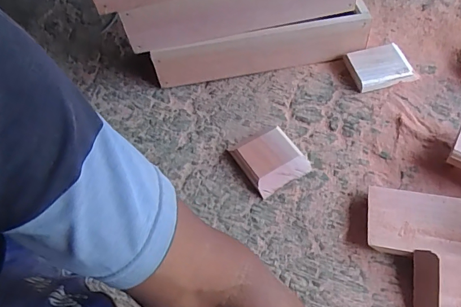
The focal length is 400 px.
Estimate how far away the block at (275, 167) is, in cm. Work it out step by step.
Opposite edges: (254, 137), (288, 183)
Real size ≈ 11.1 cm
Size in the image = √((288 − 254)² + (183 − 137)²) = 57 px
Distance = focal length × real size ÷ size in the image = 400 × 11.1 ÷ 57 = 77.9 cm
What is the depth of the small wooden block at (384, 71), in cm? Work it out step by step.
Opposite edges: (350, 75), (408, 61)
Real size ≈ 13.4 cm
Size in the image = √((408 − 350)² + (75 − 61)²) = 60 px
Distance = focal length × real size ÷ size in the image = 400 × 13.4 ÷ 60 = 89.3 cm
